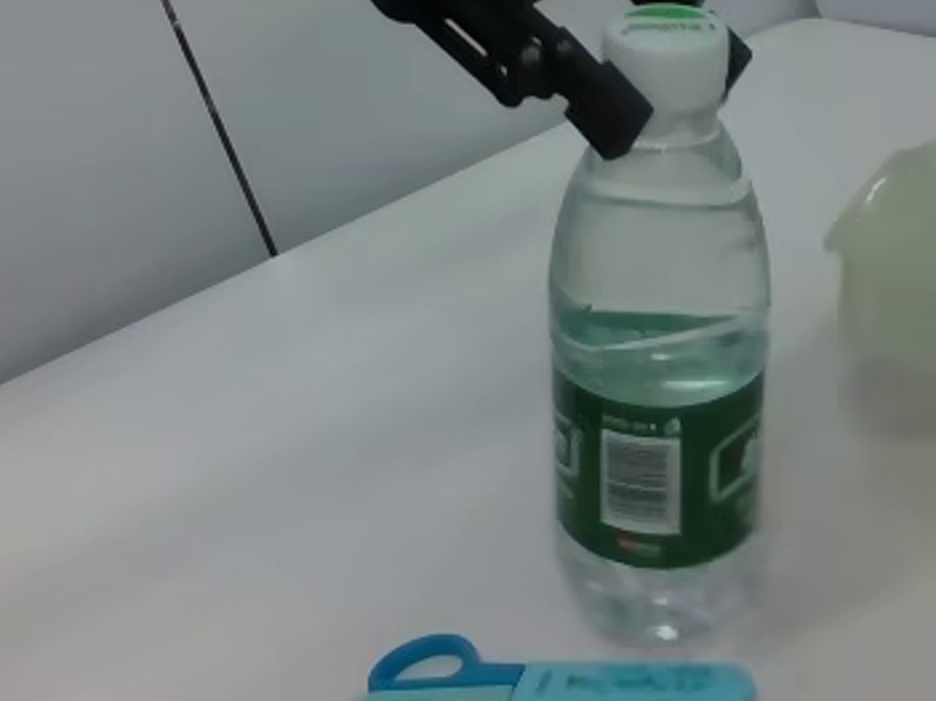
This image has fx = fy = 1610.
To slide the bottle seen at <660, 267> away from the centre of the photo, which side of it should I push, right or left?
[a] left [b] right
[a] left
If the scissors is handed over to where the bottle seen at <660, 267> sits, which way does it travel in the image, left or right?
[a] right [b] left
[a] right
Panning a tight window horizontally from the white cap seen at <670, 49> toward the scissors: is that a pan to the left or right?
[a] left [b] right
[a] left
Moving the white cap seen at <670, 49> away from the photo's centre by pulling: which side is the puller on, left or right?
[a] right [b] left
[a] right
With the white cap seen at <670, 49> in the right hand and the bottle seen at <660, 267> in the left, each pinched across its width, which hand has the larger gap between its fingers, left arm or right arm?
[a] right arm [b] left arm
[b] left arm
If a waterline drawn on the image rose steadily from its bottom edge, which of the bottle seen at <660, 267> or the scissors would it reach last?
[a] the scissors [b] the bottle
[b] the bottle
